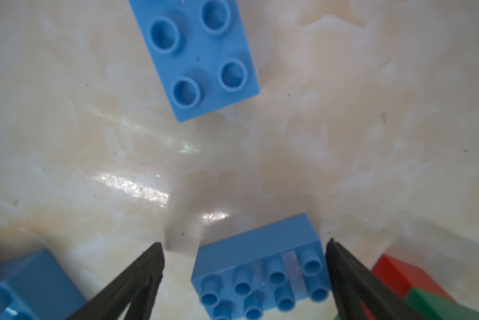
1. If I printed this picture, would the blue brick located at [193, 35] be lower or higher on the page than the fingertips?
The blue brick located at [193, 35] is higher in the picture.
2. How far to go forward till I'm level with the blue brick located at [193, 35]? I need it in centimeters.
The blue brick located at [193, 35] is 0.7 centimeters ahead.
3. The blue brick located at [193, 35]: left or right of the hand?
Left!
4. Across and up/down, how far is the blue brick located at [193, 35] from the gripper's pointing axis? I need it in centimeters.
To center the blue brick located at [193, 35] on the tool axis, the gripper moves 1.8 centimeters left and 9.5 centimeters up.
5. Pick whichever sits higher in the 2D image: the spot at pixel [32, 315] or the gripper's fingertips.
The gripper's fingertips are higher in the 2D image.
